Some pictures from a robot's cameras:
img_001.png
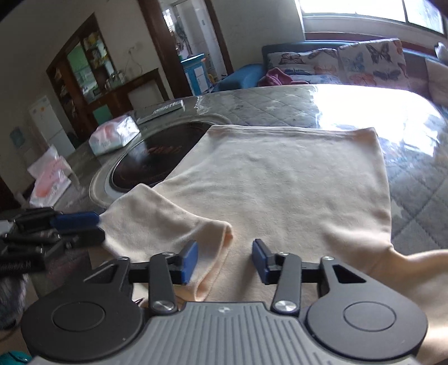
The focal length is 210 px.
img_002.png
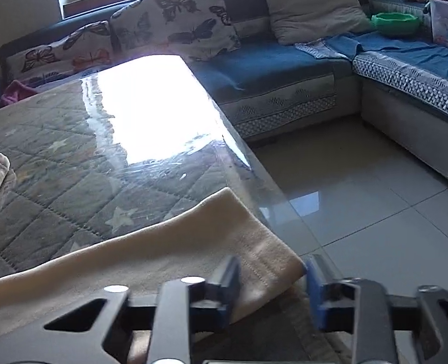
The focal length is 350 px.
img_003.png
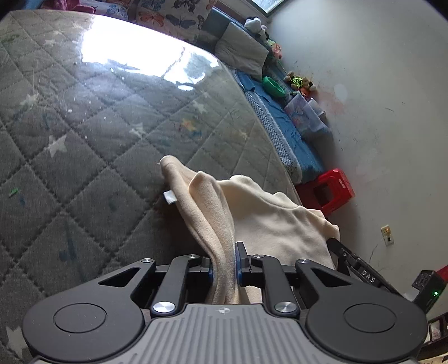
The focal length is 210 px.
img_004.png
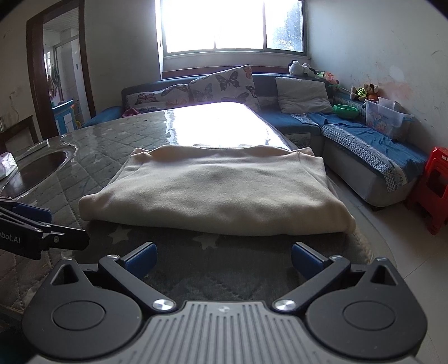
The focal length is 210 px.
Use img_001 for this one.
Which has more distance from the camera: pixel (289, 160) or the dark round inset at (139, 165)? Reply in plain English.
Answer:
The more distant is the dark round inset at (139, 165).
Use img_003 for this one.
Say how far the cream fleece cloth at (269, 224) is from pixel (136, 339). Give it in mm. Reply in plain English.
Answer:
Roughly 179 millimetres in a straight line.
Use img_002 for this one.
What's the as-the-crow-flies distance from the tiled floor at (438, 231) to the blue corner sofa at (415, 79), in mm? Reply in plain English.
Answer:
~578 millimetres
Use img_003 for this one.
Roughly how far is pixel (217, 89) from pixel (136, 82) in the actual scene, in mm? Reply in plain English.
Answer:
That's roughly 188 millimetres.
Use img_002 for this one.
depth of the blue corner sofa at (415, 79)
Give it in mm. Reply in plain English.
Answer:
Roughly 1147 millimetres.
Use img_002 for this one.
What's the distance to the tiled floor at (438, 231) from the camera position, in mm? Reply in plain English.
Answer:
Approximately 981 millimetres.
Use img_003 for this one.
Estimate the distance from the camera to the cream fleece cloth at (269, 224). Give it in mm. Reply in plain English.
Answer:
Approximately 211 millimetres.
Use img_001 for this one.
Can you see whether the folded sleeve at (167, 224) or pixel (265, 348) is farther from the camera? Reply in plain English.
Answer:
The folded sleeve at (167, 224) is more distant.
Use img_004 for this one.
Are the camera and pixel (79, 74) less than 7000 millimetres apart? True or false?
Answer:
True.
